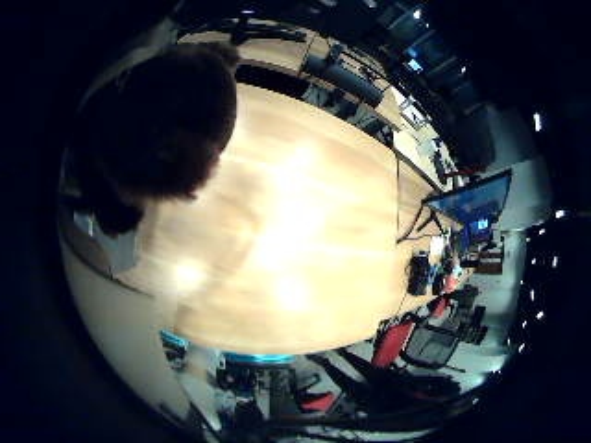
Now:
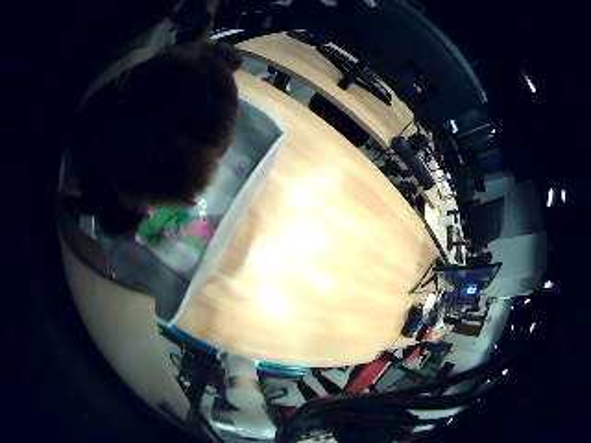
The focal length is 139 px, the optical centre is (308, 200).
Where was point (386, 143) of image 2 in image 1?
[294, 68]
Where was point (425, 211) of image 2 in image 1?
[394, 139]
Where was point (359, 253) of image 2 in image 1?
[281, 197]
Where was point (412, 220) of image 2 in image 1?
[370, 148]
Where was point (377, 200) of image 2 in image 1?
[299, 130]
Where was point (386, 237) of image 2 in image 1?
[327, 170]
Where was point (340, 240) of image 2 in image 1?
[246, 185]
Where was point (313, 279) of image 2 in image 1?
[220, 239]
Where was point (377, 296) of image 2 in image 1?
[338, 251]
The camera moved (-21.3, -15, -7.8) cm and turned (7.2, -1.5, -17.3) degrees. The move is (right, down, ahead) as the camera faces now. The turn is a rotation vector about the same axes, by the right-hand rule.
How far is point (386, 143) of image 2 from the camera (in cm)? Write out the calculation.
Match in image 1: (294, 68)
Lens distortion: too large to triangulate
Depth by eye ~ 46.2 cm
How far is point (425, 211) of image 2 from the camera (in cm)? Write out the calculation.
Match in image 1: (394, 139)
Lens distortion: too large to triangulate
Depth by eye ~ 72.1 cm
